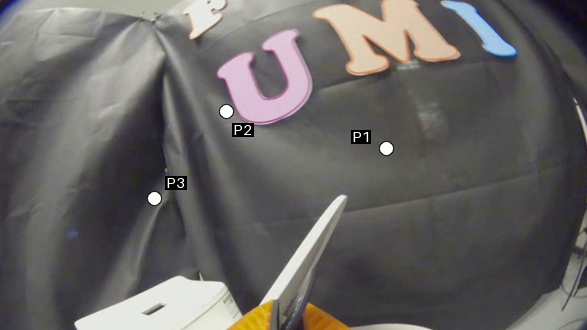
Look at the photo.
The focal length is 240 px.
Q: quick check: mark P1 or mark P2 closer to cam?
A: mark P1
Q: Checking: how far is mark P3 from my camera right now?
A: 23.3 inches
